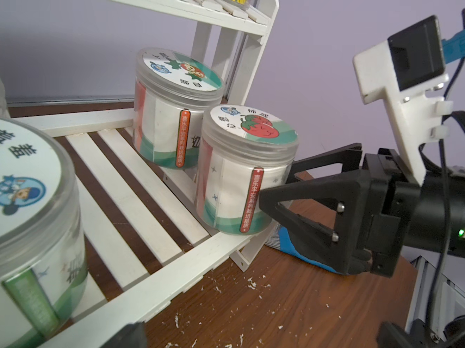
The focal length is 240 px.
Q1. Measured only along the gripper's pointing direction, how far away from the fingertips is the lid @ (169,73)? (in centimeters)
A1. ~17.1 cm

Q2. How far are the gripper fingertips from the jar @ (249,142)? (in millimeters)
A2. ~116 mm

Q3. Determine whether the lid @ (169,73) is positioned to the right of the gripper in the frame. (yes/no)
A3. No

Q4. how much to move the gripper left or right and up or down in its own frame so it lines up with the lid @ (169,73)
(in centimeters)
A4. Left by 7.5 cm and up by 8.3 cm

